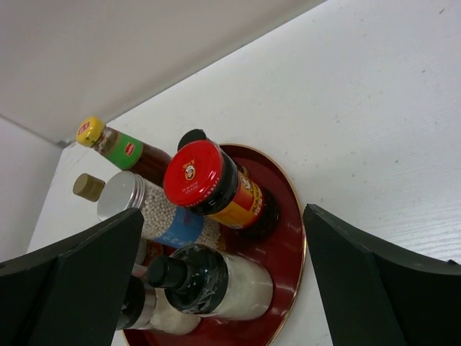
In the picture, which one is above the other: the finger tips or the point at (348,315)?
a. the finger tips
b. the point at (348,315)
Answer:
a
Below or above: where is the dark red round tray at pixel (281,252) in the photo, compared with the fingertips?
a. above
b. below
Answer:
b
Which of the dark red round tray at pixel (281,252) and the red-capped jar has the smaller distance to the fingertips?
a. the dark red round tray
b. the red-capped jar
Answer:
b
